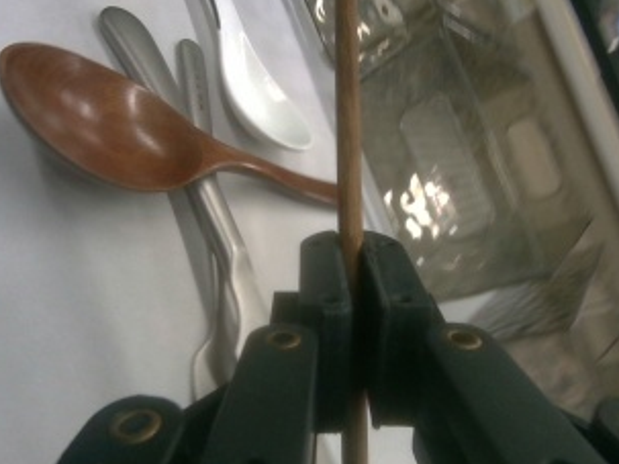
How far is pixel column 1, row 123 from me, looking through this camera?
13.1 centimetres
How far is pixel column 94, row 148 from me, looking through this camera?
11.7 centimetres
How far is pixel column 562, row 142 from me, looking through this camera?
46.0 centimetres
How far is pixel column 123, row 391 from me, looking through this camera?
13.1 centimetres
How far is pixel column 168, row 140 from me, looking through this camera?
14.1 centimetres
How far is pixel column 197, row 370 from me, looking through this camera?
15.0 centimetres
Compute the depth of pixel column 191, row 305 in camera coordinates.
15.8 centimetres
